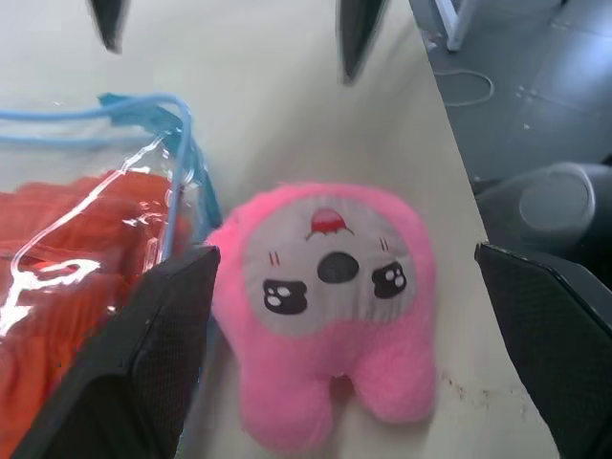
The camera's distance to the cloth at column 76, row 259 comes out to 159 millimeters.
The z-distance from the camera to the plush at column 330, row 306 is 133 millimeters.
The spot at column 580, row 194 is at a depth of 355 millimeters.
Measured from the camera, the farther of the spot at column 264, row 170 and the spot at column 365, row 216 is the spot at column 264, row 170.
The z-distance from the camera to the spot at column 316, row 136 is 234 millimeters.
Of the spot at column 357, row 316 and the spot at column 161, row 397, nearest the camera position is the spot at column 161, row 397.
